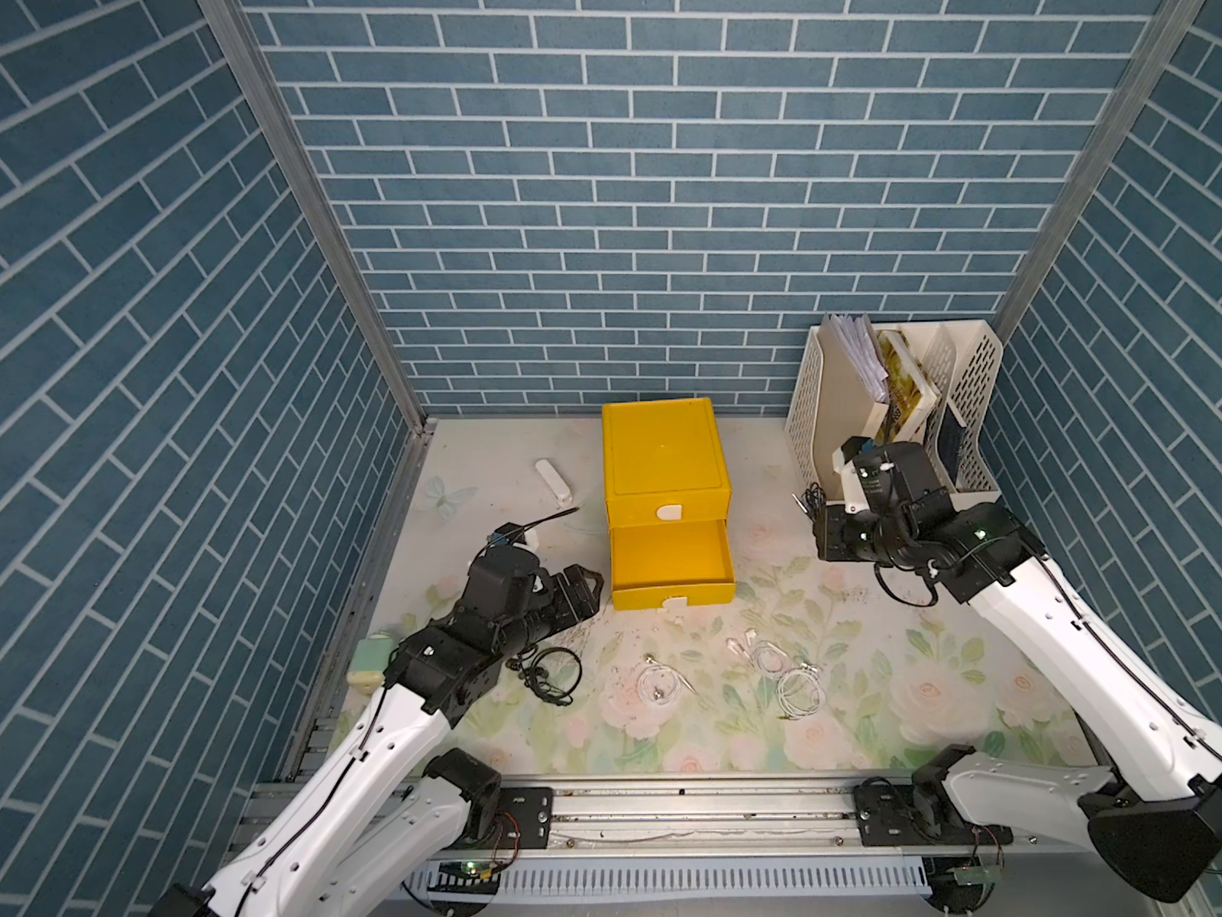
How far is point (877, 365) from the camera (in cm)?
88.0
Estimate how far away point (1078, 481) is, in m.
0.90
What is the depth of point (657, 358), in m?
1.15
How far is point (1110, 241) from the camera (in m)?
0.84
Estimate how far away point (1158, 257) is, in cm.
75.4
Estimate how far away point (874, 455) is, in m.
0.57
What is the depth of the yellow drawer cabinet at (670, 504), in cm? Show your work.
Edge pixels: (662, 401), (677, 606)
Actual span ≈ 33.2 cm
Span in the image = sqrt((677 - 662)^2 + (606 - 401)^2) = 206 px
Focal length ≈ 560 px
Distance = focal length * actual span / span in the image = 560 * 33.2 / 206 = 90.3 cm
